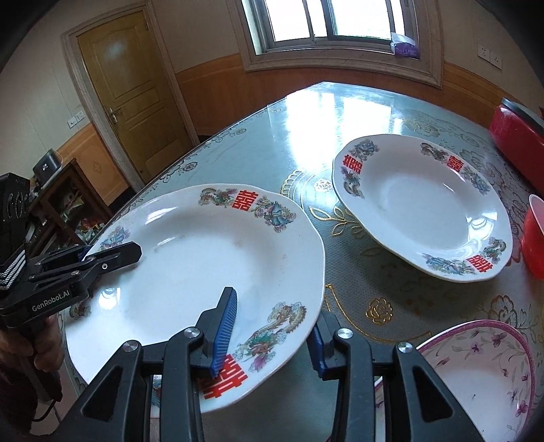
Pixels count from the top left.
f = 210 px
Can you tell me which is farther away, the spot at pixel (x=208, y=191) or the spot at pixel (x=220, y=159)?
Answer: spot at pixel (x=220, y=159)
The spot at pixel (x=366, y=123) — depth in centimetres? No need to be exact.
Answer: 31
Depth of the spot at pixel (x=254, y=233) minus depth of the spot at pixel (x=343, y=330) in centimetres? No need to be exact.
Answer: 8
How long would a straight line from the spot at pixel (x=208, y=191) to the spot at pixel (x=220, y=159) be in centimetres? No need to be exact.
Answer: 13
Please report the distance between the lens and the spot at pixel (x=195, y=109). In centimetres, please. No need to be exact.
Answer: 191
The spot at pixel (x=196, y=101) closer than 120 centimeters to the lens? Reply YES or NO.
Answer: NO.
